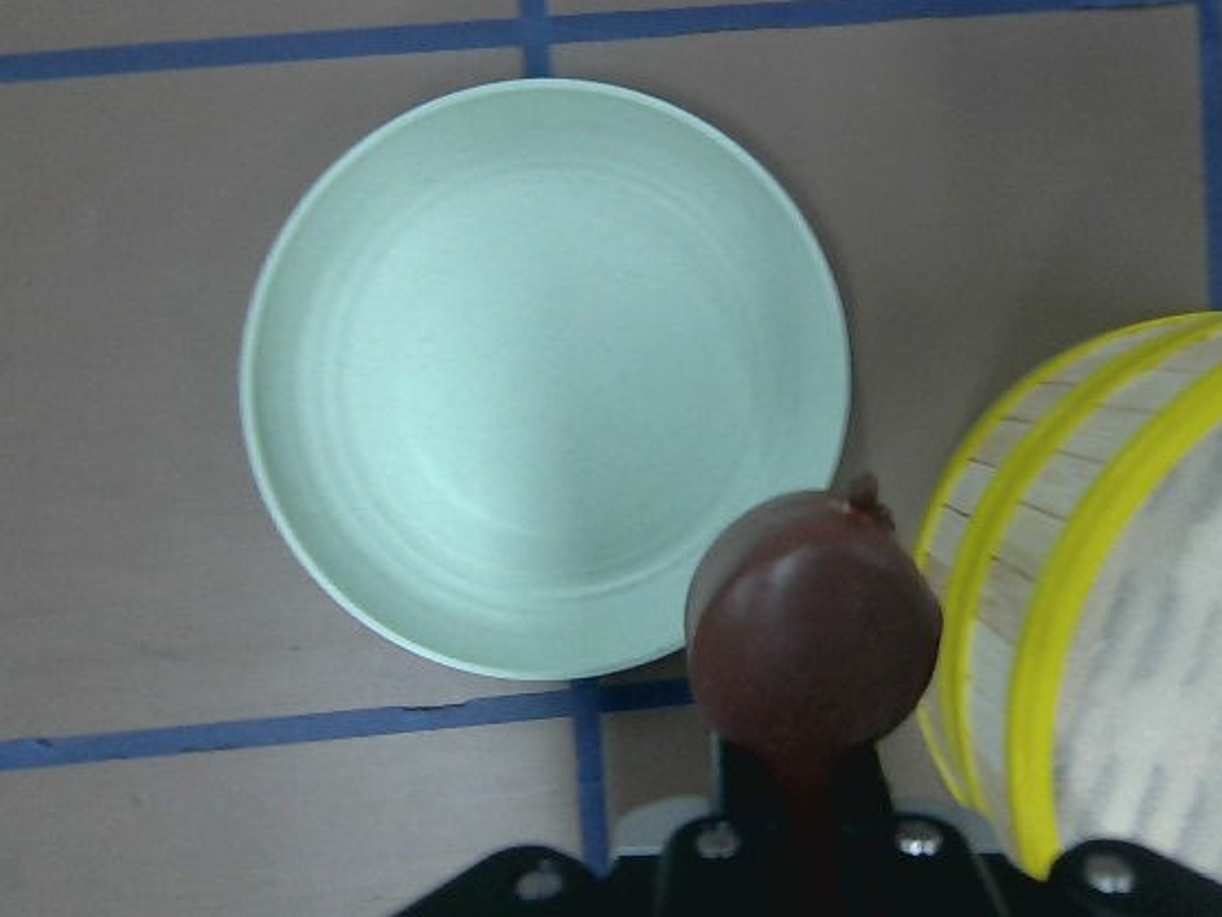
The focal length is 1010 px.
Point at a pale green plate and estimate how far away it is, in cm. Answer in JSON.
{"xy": [549, 341], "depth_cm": 35.7}
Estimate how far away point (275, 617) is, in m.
0.360
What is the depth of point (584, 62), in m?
0.358
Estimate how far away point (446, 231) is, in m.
0.353
